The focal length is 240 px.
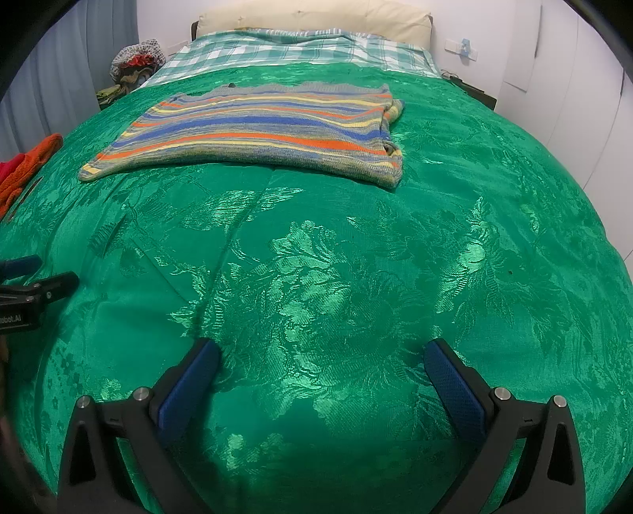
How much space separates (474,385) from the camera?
6.2 centimetres

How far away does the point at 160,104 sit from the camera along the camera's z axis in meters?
0.283

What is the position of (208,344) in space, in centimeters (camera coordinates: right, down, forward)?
(-4.3, 2.9, 8.4)

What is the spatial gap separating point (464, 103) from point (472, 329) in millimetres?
526

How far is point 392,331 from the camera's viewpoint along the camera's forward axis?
94 millimetres

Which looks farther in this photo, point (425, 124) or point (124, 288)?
point (425, 124)

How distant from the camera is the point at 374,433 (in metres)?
0.070

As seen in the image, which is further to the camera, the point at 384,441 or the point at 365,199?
the point at 365,199

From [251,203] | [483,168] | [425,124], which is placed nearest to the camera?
[251,203]

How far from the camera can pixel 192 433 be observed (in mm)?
68

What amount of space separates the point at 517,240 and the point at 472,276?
6.3 cm

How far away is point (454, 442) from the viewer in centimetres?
6.5

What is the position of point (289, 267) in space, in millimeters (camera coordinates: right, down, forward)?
(-14, -1, 111)

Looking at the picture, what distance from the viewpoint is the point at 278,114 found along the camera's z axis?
19.8 centimetres

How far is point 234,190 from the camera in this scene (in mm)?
145

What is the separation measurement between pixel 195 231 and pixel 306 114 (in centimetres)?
16.8

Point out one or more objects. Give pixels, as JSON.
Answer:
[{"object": "green-and-white checked sheet", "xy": [300, 43]}, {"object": "cream pillow", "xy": [316, 16]}]
